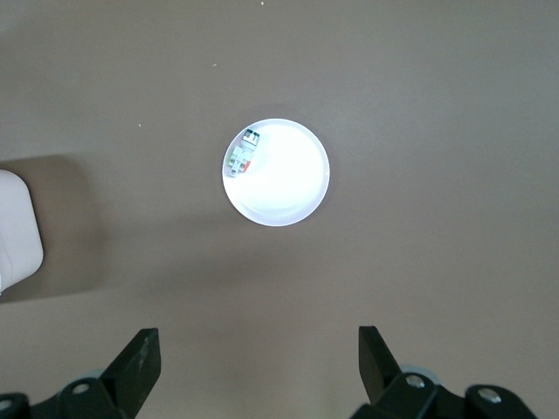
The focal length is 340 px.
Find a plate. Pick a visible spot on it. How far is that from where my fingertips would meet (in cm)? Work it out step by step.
Where the fingertips would meet: at (259, 333), depth ~ 16.4 cm
Plate: at (282, 187), depth ~ 59.9 cm
Ahead = object depth - fingertip depth = 59.9 - 16.4 = 43.5 cm
Right of the fingertips ~ 1.3 cm
Down from the fingertips ~ -10.2 cm
Total distance = sqrt(ahead**2 + right**2 + down**2) = sqrt(43.5**2 + 1.3**2 + (-10.2)**2) = 44.7 cm
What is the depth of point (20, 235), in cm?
55.8
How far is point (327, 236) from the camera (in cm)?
61.1
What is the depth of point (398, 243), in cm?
61.1
